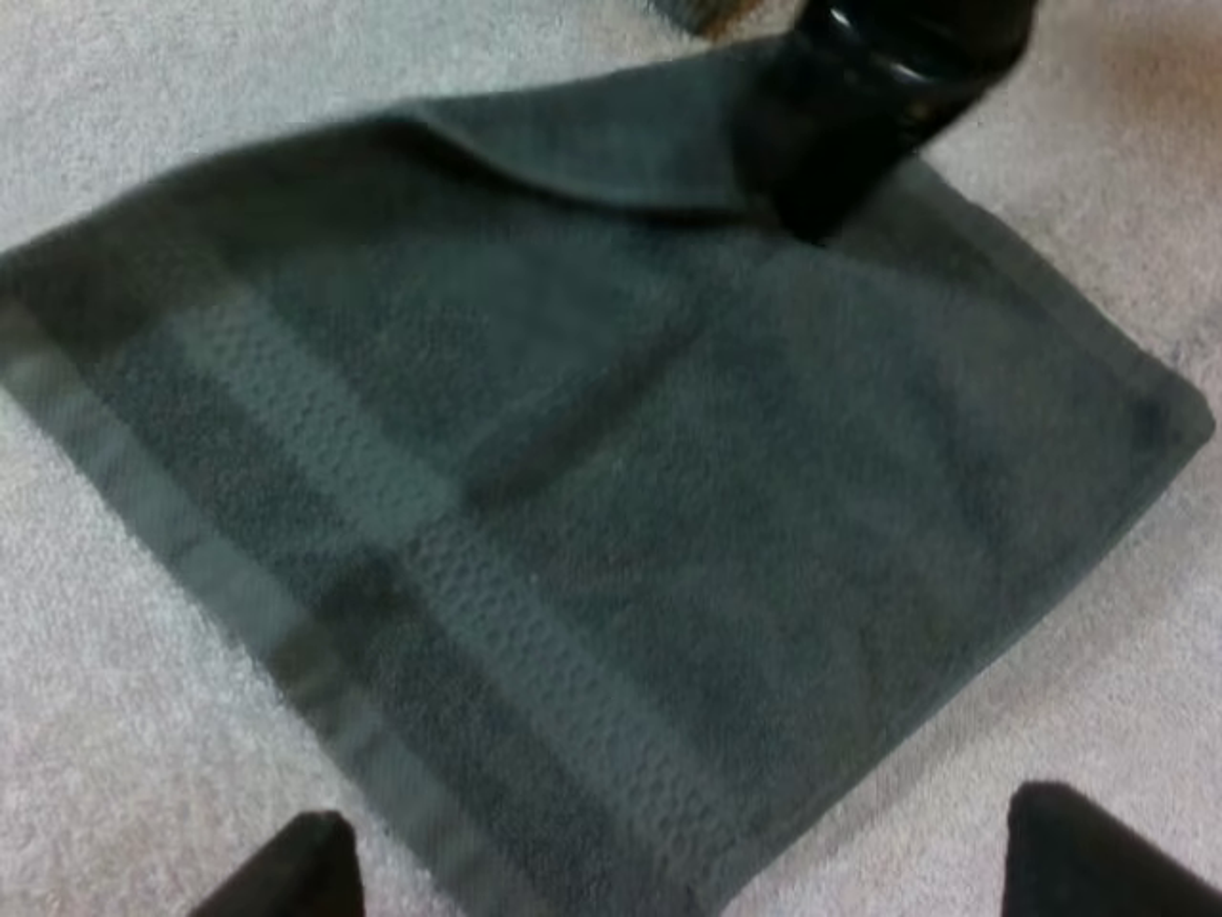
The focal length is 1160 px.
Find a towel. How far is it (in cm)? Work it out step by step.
Position in the image: (611, 476)
Opposite edges: (345, 123), (906, 736)
Size in the image = sqrt((906 - 345)^2 + (736 - 123)^2) = 831 px
True size: about 27.4 cm
Depth = focal length * true size / size in the image = 1160 * 27.4 / 831 = 38.2 cm
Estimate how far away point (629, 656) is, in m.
0.338
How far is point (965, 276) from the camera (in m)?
0.416
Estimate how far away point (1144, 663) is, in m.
0.368
